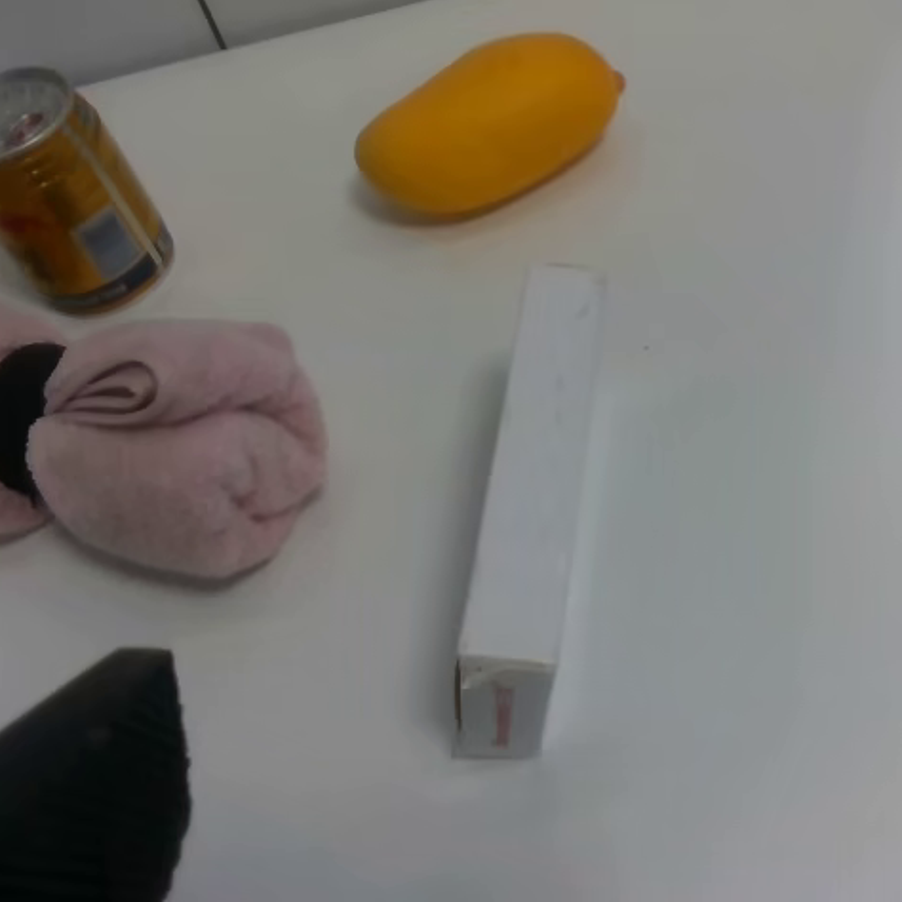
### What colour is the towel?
The towel is pink.

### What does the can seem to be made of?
Thin metal

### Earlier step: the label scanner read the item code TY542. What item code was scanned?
TY542

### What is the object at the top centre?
It looks like a yellow-orange mango, possibly a fake one.

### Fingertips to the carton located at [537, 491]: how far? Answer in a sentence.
The gap is 0.241 m.

